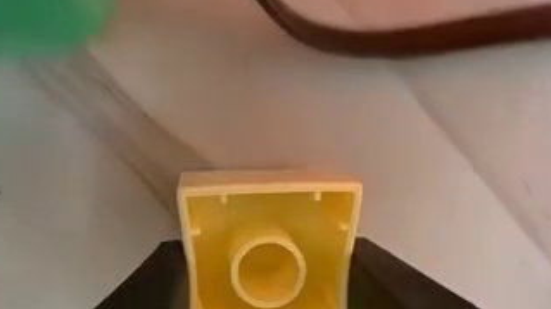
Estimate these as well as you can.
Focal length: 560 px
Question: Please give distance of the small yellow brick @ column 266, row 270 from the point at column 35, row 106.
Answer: 5.8 centimeters

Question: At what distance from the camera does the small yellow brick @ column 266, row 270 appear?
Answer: 10.2 centimeters

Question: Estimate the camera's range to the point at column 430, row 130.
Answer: 12.4 centimeters

